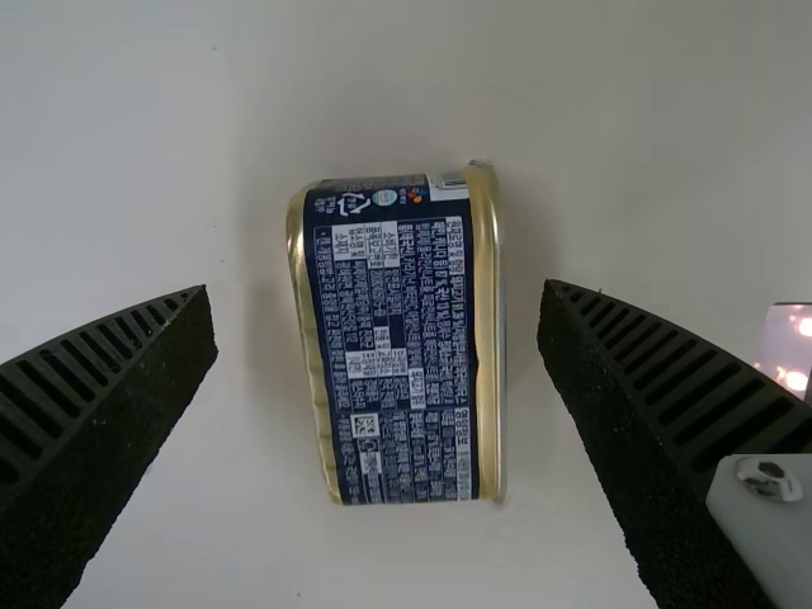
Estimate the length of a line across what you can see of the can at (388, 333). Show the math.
Physical size ~ 5.0 cm
Edges: (301, 336), (504, 330)
Apparent size = sqrt((504 - 301)**2 + (336 - 330)**2) = 203 px
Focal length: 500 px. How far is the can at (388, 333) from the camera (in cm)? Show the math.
Distance = focal length * physical size / apparent size = 500 * 5.0 / 203 = 12.3 cm
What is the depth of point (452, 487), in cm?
13.7
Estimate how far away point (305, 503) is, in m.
0.199
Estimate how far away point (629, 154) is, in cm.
16.3
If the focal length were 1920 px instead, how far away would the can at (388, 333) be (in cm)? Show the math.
Distance = focal length * physical size / apparent size = 1920 * 5.0 / 203 = 47.3 cm
